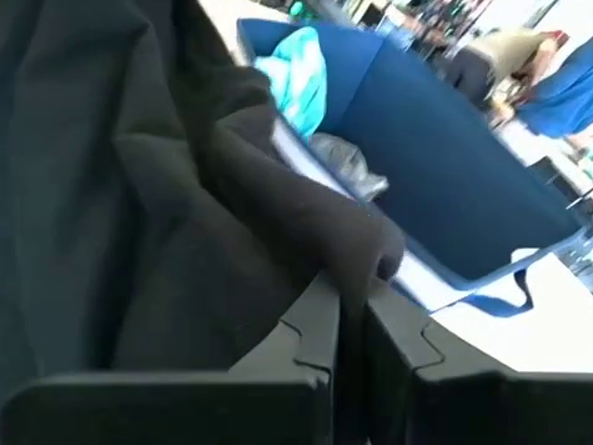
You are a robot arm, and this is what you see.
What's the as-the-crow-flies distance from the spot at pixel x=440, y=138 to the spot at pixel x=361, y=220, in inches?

around 20.8in

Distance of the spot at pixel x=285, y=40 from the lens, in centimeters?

around 45.8cm

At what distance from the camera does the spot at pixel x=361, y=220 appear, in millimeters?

around 101mm

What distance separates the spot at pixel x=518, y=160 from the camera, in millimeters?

around 514mm

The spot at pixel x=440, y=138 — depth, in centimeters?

around 57.9cm

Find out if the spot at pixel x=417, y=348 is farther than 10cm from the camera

no

